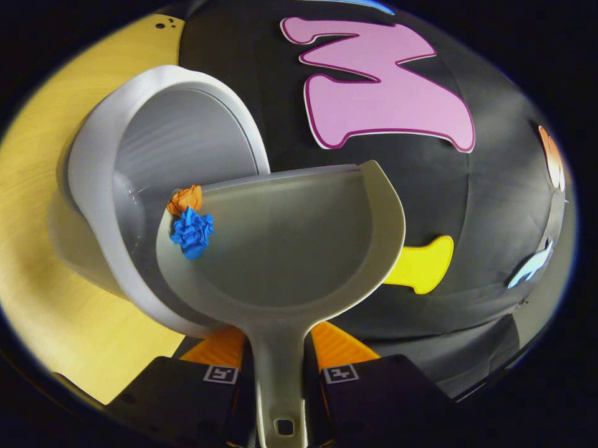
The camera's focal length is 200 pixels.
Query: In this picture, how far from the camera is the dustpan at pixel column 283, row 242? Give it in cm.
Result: 16.7 cm
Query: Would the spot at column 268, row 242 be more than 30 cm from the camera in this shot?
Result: no
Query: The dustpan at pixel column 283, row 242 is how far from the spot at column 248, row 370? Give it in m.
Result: 0.117 m
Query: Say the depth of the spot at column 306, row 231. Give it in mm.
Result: 169 mm
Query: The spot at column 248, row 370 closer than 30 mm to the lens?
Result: no
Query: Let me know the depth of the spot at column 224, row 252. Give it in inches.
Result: 6.5 in
